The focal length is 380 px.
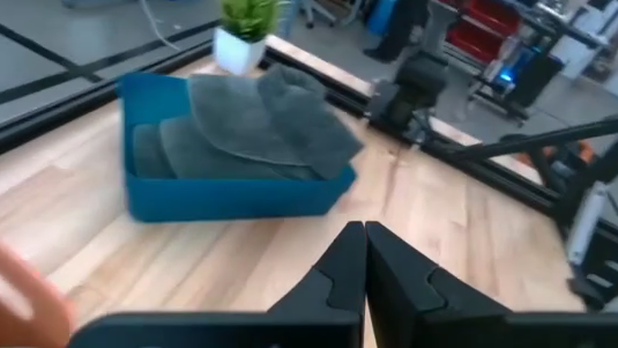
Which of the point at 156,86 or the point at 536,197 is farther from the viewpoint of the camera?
the point at 536,197

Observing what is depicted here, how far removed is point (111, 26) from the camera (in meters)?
2.435

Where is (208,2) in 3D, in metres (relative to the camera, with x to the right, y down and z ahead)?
(-0.855, -1.463, 3.250)

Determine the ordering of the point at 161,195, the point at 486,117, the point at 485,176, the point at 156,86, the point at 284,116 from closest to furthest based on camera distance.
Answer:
the point at 161,195 < the point at 284,116 < the point at 156,86 < the point at 485,176 < the point at 486,117

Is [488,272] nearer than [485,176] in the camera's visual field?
Yes

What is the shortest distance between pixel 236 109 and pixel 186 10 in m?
2.976

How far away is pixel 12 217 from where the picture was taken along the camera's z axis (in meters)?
0.339

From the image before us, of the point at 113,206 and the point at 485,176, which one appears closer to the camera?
the point at 113,206

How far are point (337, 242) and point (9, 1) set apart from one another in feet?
9.616

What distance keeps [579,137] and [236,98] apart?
57.6 centimetres

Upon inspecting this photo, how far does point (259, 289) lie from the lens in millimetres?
370

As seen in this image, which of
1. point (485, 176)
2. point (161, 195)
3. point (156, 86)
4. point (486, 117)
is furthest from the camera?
point (486, 117)

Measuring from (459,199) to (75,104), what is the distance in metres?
0.572

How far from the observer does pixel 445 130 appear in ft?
2.684

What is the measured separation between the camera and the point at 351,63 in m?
3.210

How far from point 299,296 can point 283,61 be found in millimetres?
745

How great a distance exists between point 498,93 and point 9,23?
12.179 ft

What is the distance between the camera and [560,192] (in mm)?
722

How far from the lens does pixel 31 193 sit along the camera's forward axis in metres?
0.363

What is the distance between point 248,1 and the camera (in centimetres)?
59.8

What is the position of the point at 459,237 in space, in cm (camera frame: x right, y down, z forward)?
(22.5, 9.5, 54.6)

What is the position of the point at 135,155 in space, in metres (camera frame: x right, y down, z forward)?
(-0.184, -0.020, 0.408)

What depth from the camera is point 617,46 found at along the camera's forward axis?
352.8 centimetres
